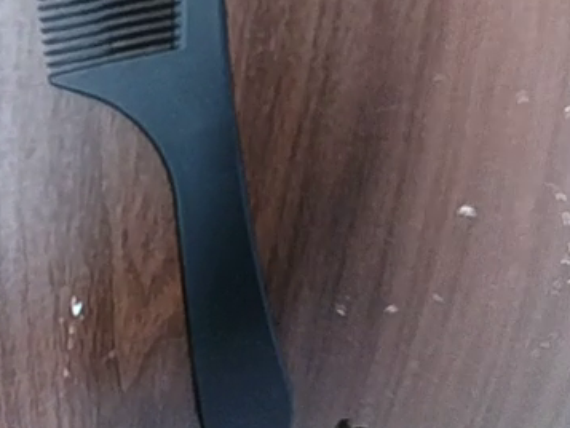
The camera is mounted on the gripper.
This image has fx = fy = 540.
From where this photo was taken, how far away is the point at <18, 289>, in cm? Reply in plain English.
The point at <18, 289> appears at a camera distance of 10 cm.
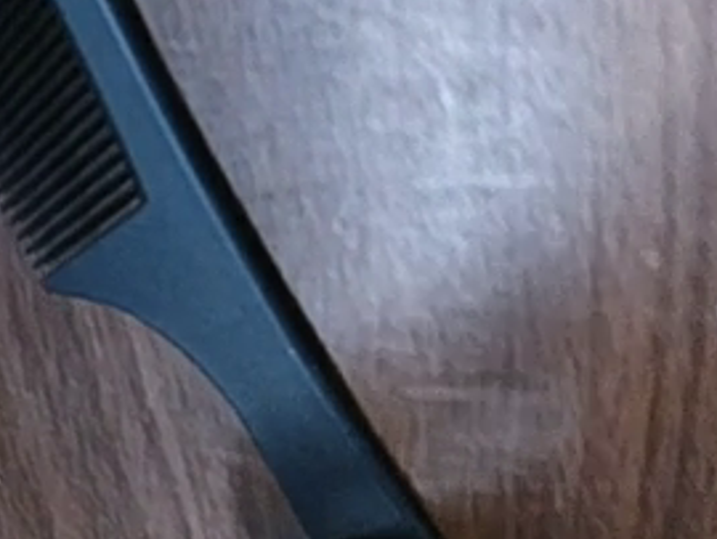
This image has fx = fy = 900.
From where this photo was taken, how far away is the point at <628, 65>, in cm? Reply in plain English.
The point at <628, 65> appears at a camera distance of 7 cm.
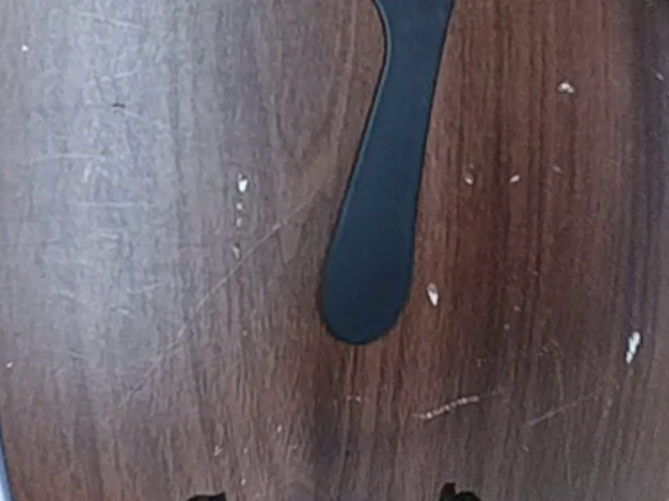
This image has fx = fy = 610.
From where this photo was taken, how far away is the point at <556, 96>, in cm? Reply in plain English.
The point at <556, 96> appears at a camera distance of 15 cm.
